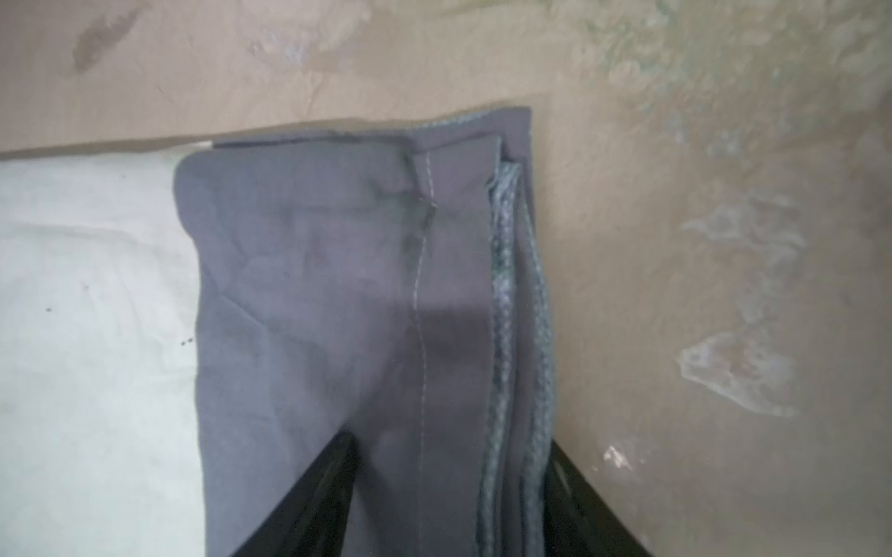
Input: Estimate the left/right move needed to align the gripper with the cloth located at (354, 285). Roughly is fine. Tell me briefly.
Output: About 1 in to the left, I think.
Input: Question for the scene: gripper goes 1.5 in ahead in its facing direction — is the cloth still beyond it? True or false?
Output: false
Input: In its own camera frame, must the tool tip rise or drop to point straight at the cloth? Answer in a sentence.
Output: I'd say up.
